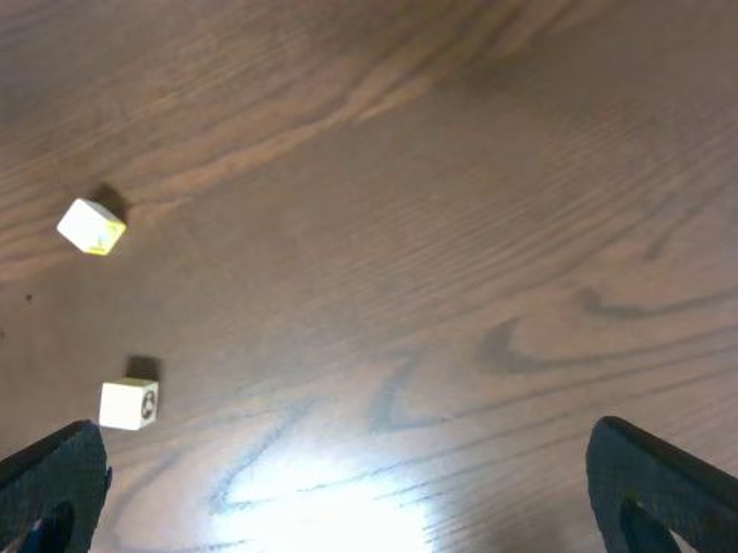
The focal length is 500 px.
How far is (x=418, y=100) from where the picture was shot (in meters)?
0.376

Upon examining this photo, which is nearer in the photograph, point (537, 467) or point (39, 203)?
point (537, 467)

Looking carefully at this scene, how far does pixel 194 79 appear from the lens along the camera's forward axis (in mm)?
390

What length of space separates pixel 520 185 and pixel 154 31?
31.6 cm

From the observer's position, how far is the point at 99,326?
0.385m

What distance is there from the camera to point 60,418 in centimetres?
38.4

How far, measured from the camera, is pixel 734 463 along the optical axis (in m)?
0.349

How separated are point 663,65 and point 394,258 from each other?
0.235 m

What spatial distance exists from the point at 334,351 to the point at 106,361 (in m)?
0.183

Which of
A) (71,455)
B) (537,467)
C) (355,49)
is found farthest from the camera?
(355,49)

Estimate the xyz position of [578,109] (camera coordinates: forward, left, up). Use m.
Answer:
(0.368, -0.151, 0.120)

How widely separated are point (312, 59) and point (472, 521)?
363 millimetres

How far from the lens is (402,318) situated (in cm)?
36.9

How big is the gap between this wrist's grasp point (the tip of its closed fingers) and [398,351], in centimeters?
27.5

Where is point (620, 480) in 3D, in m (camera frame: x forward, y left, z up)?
(0.087, -0.043, -0.035)

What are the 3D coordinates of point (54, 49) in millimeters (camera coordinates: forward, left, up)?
(400, 265, 191)

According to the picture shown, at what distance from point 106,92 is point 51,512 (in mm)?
406

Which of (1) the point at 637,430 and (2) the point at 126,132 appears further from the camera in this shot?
(2) the point at 126,132

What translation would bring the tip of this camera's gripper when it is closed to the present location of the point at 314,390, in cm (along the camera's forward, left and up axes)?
(27.6, 3.5, -5.1)

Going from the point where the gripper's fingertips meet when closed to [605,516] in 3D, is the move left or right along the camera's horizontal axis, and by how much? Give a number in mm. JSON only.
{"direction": "right", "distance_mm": 49}

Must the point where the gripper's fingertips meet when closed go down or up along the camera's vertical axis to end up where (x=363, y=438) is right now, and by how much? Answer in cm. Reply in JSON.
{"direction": "down", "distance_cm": 8.4}

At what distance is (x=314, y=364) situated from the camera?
0.372 m

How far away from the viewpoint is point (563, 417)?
35.8 cm

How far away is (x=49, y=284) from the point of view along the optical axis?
1.279 feet

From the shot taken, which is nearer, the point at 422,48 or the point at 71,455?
the point at 71,455

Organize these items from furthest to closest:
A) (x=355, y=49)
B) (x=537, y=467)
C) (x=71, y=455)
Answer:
(x=355, y=49), (x=537, y=467), (x=71, y=455)

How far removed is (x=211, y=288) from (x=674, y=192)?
343 millimetres
